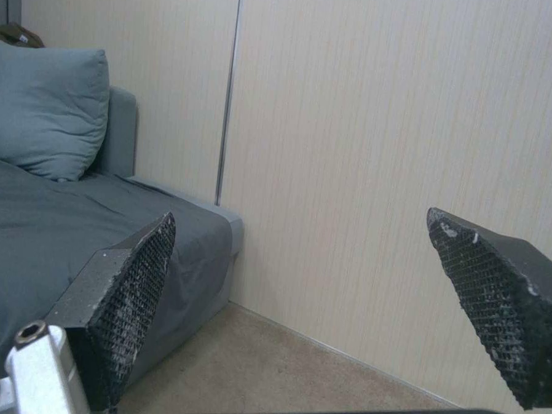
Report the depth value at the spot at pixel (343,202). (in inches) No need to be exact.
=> approximately 40 inches
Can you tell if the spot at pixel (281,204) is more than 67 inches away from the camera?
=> no
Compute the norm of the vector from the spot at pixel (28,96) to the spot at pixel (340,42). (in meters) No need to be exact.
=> approximately 1.15 meters
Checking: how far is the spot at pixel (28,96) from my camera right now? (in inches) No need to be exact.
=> approximately 44 inches
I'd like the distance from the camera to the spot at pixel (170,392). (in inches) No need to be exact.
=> approximately 31 inches
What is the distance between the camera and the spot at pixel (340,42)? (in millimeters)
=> approximately 974 millimeters
